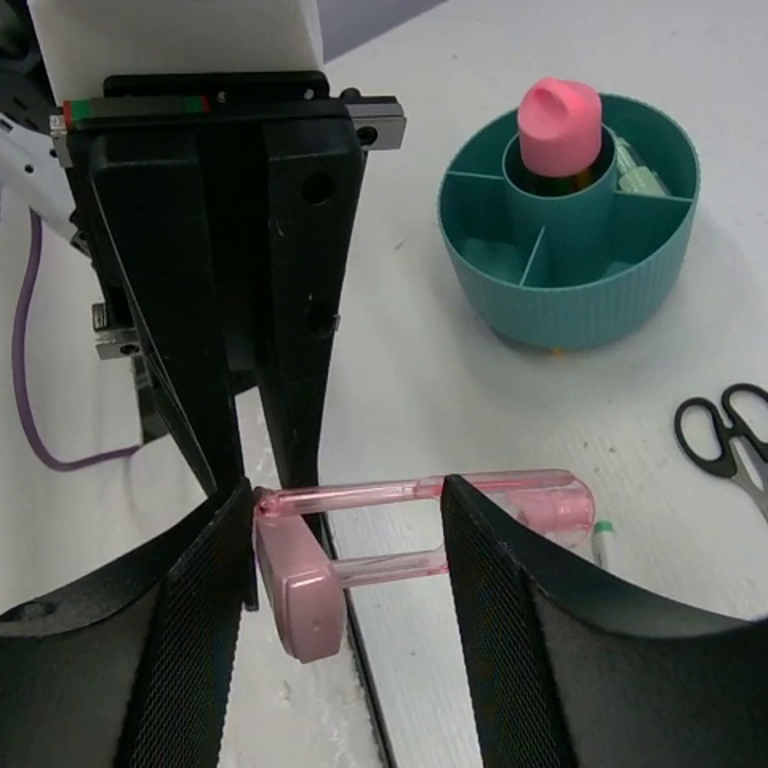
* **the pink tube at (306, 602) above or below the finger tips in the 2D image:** Below.
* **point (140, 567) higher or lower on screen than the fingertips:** Lower.
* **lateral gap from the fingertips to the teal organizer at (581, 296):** 12.6 cm right.
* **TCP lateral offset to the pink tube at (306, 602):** 0.8 cm left.
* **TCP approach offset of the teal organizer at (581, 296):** 18.0 cm.
